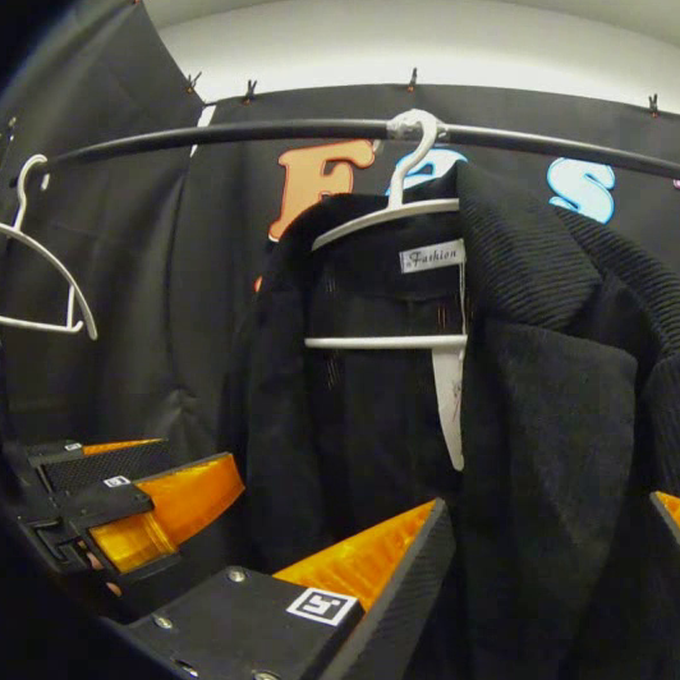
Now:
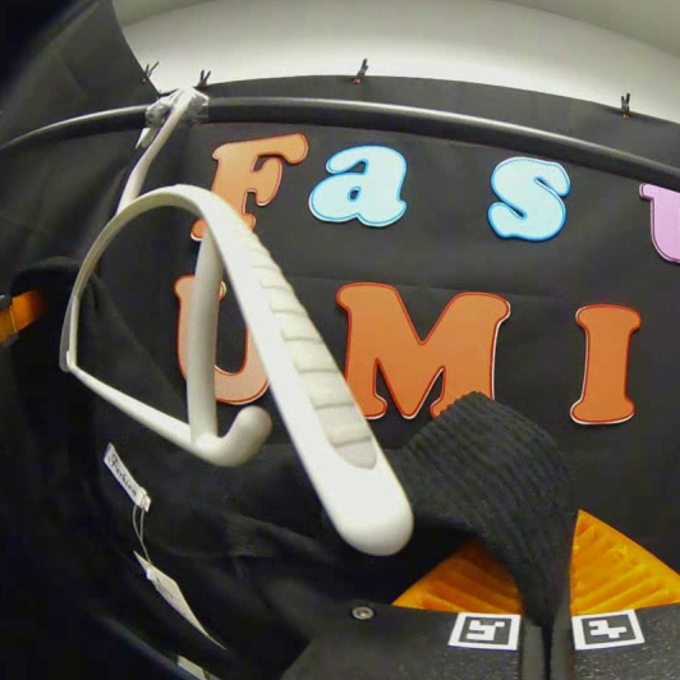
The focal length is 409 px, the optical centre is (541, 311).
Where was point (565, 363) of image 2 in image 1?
hidden
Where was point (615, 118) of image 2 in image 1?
[645, 117]
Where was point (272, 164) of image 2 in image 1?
[342, 168]
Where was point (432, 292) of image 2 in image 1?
hidden
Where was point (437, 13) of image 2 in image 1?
[458, 19]
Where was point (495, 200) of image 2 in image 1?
[552, 194]
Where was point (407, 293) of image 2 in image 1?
hidden
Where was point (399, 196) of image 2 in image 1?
hidden
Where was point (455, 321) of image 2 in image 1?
hidden
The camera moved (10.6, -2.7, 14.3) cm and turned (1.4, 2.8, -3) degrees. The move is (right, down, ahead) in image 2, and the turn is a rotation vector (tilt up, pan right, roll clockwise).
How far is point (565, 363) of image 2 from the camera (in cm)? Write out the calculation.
Same point in image 1: hidden, so can't triangulate
Depth ≈ 90.6 cm
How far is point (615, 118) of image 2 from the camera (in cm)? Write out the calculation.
Same point in image 1: (645, 117)
Lens distortion: too large to triangulate
Depth ≈ 115.0 cm
